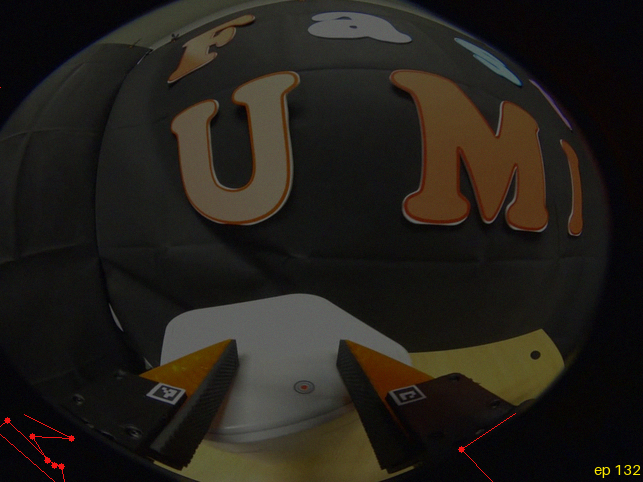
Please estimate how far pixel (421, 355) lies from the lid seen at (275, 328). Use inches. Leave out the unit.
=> 17.9
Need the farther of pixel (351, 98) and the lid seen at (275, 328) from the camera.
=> pixel (351, 98)
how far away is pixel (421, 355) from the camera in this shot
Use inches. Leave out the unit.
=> 17.2
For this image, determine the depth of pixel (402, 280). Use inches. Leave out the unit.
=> 14.4
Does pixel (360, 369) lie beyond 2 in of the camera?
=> Yes.
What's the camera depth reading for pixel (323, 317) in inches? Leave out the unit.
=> 9.5
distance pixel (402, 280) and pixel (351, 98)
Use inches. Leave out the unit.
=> 14.6
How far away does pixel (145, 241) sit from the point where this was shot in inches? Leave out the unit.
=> 16.6
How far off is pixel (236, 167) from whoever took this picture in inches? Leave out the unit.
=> 14.2
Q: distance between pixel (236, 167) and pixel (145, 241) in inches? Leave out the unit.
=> 13.9
